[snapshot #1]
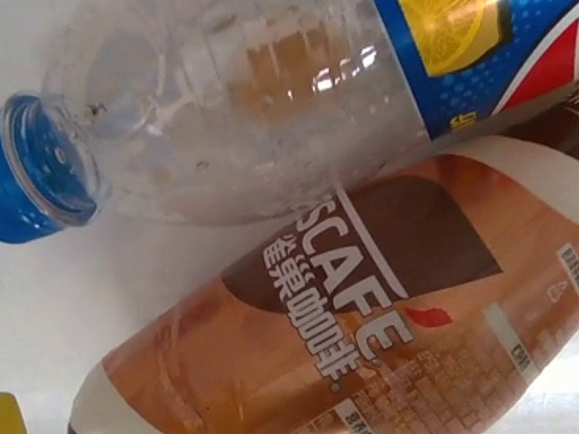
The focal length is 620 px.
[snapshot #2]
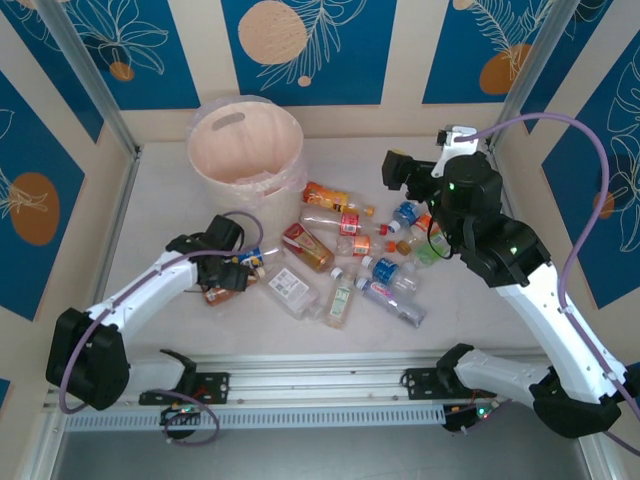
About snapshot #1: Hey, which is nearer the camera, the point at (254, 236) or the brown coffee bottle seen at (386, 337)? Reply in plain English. The brown coffee bottle seen at (386, 337) sits closer.
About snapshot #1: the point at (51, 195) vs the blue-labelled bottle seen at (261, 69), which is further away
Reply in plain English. That would be the point at (51, 195).
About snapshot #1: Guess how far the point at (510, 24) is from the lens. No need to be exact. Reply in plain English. Around 0.09 m.
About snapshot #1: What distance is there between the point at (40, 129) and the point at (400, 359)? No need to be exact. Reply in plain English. Straight line: 0.09 m.
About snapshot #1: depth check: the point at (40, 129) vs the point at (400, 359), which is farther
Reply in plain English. I think the point at (40, 129).
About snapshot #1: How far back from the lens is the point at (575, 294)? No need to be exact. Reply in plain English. 0.11 m or so.
